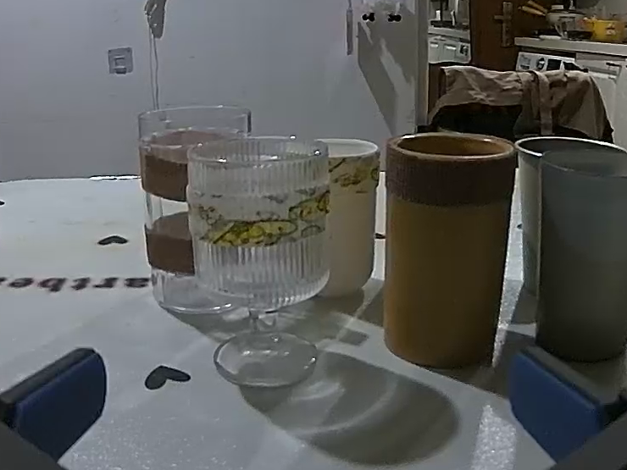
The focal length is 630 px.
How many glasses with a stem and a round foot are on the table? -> There is one glass with a stem and a round foot.
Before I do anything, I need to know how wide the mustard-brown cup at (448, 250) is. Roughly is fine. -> 66 mm
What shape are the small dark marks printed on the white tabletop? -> They are heart-shaped.
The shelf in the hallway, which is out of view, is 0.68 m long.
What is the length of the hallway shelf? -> 0.68 m
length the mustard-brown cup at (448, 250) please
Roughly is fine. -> 137 mm
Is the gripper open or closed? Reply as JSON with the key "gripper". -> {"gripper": "open"}
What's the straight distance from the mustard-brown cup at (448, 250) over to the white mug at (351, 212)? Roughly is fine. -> 103 mm
